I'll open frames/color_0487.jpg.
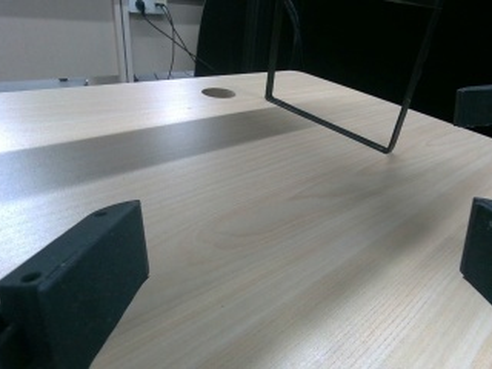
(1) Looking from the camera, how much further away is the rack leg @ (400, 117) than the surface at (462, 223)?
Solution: Around 10.7 cm
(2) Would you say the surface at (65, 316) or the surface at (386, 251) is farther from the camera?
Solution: The surface at (386, 251)
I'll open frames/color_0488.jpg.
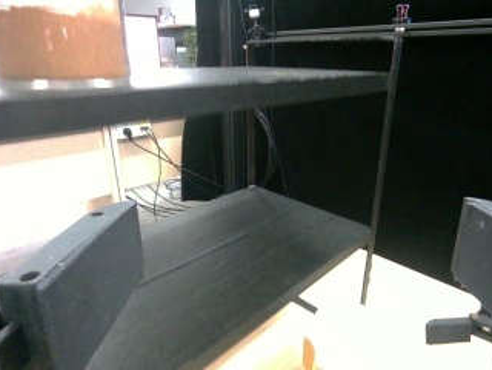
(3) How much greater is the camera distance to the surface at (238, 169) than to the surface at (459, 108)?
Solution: Around 67.2 cm
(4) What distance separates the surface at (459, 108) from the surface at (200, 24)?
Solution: Around 103.9 cm
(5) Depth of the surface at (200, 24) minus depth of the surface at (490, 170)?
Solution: Around 50.4 cm
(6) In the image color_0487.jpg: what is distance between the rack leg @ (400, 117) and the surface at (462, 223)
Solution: Around 15.0 cm
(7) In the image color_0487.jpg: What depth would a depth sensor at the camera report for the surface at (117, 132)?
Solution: Around 33.0 cm
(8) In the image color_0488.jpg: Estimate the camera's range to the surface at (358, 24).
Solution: Around 113.2 cm
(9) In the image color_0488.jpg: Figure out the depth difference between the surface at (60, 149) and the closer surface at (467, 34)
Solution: Around 62.2 cm
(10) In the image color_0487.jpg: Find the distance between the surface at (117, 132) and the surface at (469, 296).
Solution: Around 31.4 cm
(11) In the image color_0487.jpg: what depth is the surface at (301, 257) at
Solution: Around 20.1 cm
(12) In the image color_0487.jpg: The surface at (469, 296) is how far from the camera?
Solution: Around 18.3 cm
